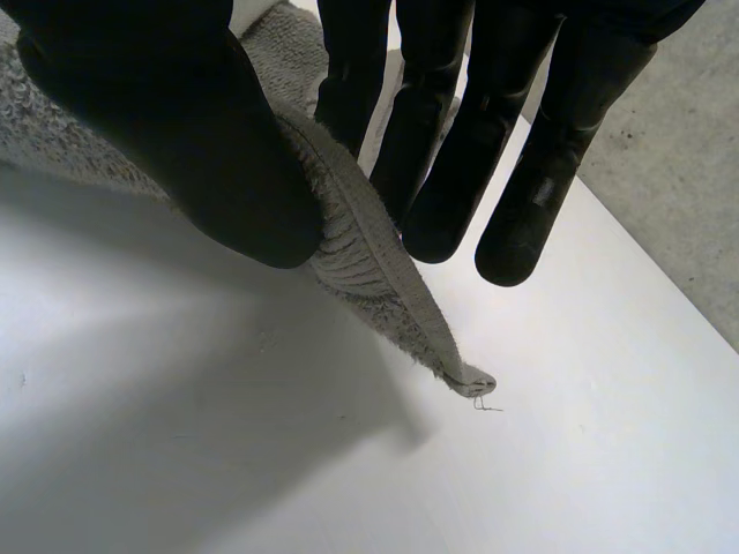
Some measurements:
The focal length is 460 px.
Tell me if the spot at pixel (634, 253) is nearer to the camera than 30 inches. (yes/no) Yes.
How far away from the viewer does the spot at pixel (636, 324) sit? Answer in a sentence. As far as I can tell, the spot at pixel (636, 324) is 17.9 inches from the camera.
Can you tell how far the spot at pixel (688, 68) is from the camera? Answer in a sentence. The photo places the spot at pixel (688, 68) at a depth of 20.5 inches.
